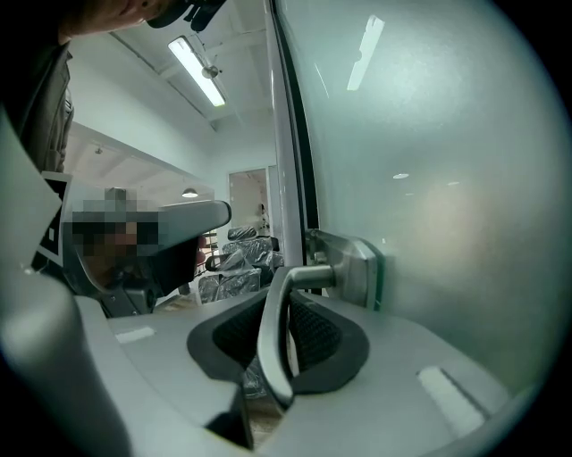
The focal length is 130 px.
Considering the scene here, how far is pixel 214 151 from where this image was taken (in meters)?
2.991

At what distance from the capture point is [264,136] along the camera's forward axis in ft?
9.640

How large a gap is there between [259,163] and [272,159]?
317 millimetres

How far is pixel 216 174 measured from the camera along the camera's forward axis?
307.1 cm

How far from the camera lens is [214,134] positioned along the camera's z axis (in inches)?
116.40

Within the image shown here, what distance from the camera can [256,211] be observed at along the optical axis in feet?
10.714

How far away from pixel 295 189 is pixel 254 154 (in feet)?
10.728

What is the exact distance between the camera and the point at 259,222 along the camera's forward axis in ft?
10.856

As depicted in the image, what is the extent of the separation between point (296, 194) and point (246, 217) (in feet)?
10.330

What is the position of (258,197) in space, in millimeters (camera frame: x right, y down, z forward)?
(-642, -686, 3212)

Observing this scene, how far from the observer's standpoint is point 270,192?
10.174 feet

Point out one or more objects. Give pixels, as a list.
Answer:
- lever (274, 335)

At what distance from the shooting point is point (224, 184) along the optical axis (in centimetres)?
310.6

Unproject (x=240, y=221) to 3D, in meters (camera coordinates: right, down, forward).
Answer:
(-1.109, -0.102, 3.291)
